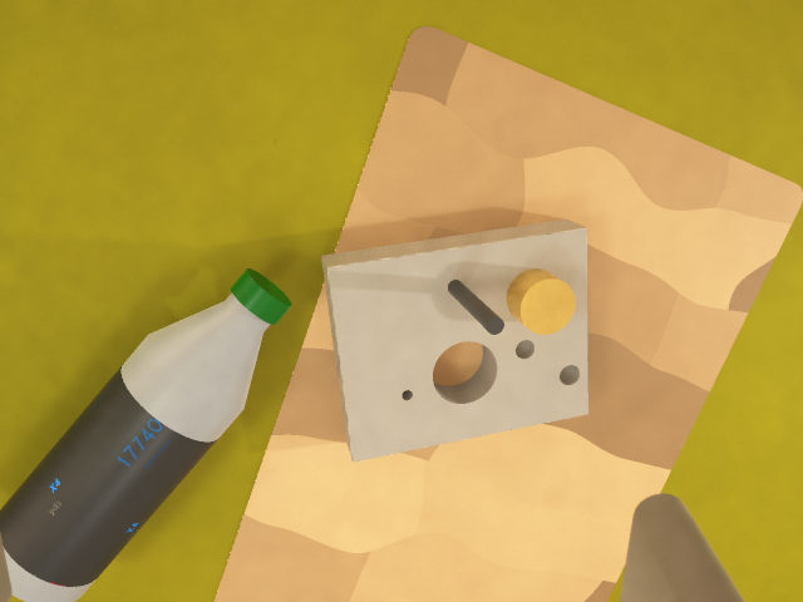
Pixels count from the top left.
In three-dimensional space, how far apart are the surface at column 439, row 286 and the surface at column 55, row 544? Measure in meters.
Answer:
Around 0.24 m
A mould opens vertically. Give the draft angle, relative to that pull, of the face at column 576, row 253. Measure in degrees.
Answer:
Around 90 degrees
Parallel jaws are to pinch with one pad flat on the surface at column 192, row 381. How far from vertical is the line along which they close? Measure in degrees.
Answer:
Around 27 degrees
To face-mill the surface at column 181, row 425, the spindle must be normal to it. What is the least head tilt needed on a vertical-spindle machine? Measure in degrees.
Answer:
Around 8 degrees
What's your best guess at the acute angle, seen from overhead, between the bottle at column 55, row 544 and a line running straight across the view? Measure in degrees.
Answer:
Around 48 degrees
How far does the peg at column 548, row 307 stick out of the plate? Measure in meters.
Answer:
Around 0.02 m
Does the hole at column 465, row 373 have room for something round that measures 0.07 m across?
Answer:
No
